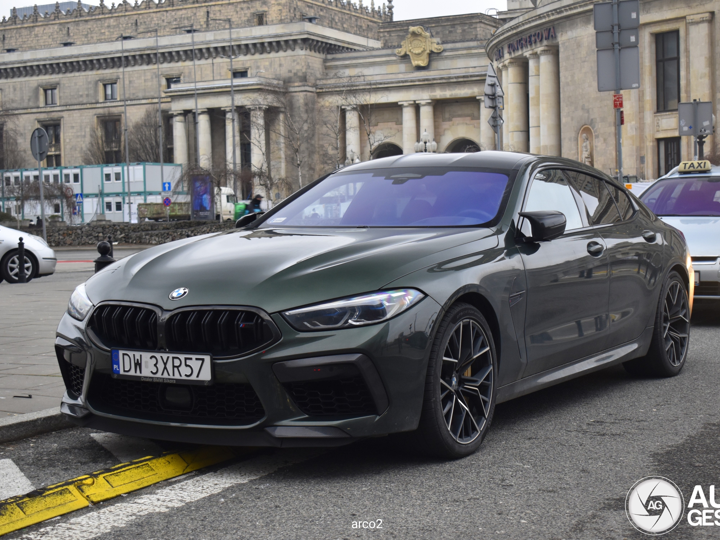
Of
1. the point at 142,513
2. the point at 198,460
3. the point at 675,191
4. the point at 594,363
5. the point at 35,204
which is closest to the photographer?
the point at 142,513

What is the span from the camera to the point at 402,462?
14.9ft

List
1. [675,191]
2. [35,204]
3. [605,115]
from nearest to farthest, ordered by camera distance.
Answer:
[675,191] < [605,115] < [35,204]

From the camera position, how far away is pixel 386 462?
4538 mm

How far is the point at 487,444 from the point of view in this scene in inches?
193

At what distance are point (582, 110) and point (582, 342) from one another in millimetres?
43955

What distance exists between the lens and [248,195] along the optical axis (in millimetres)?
79762

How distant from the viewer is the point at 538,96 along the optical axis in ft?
173

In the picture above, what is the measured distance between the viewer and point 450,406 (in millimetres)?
4532

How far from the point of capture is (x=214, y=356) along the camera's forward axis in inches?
163

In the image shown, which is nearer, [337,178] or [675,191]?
[337,178]

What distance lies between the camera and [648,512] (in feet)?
12.4

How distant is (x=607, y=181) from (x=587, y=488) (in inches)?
123

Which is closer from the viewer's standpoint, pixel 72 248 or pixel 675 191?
pixel 675 191

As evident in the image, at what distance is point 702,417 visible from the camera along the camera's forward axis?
5.51 meters

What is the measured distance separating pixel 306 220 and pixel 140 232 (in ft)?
148

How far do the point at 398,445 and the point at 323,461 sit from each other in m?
0.36

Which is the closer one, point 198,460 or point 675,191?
point 198,460

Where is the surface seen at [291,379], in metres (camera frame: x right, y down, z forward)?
(-0.28, 0.45, 4.07)

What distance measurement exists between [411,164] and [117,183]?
68.7m

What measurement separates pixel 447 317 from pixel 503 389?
0.71 m

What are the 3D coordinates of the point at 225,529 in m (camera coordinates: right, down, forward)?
(-0.49, 0.95, 3.62)

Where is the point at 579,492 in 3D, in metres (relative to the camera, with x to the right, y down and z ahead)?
(0.90, 0.91, 4.04)
